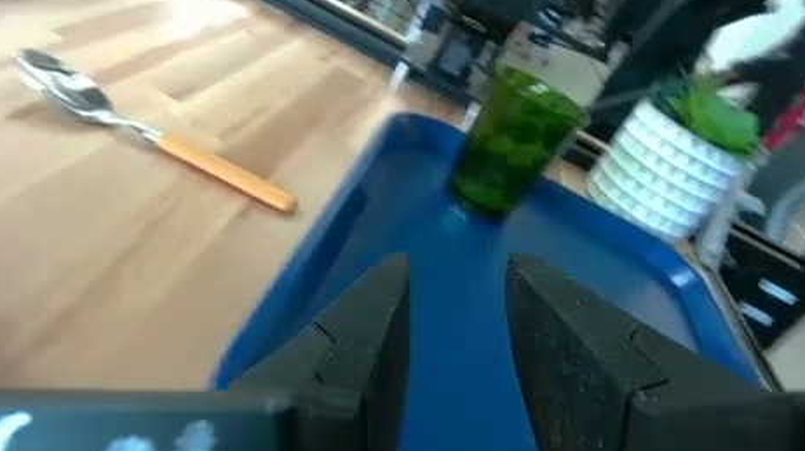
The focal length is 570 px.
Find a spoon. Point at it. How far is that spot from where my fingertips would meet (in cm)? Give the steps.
Where the fingertips would meet: pixel (465, 279), depth ~ 11.0 cm
Spoon: pixel (70, 89), depth ~ 35.0 cm
Forward = object depth - fingertip depth = 35.0 - 11.0 = 24.0 cm
Right of the fingertips ~ -22.4 cm
Down from the fingertips ~ -7.6 cm
Distance = sqrt(forward**2 + right**2 + down**2) = sqrt(24.0**2 + (-22.4)**2 + (-7.6)**2) = 33.7 cm
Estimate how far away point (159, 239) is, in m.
0.30
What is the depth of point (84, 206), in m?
0.30
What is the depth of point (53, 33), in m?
0.43
